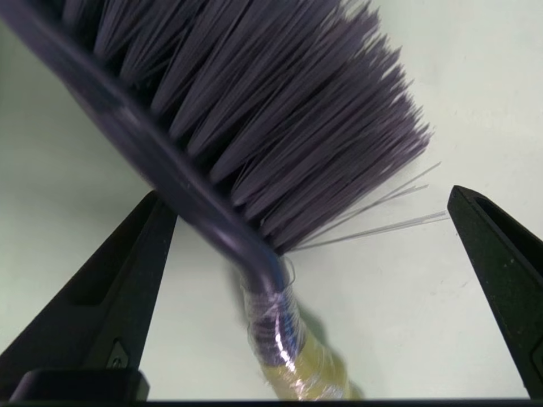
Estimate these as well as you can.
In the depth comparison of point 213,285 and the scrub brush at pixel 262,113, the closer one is the scrub brush at pixel 262,113.
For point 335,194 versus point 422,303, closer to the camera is point 335,194.
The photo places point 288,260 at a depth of 15 centimetres.
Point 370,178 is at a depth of 11 centimetres.
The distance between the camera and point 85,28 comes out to 8 centimetres.
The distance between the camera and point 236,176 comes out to 10 centimetres.
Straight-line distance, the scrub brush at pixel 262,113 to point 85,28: 4 centimetres.
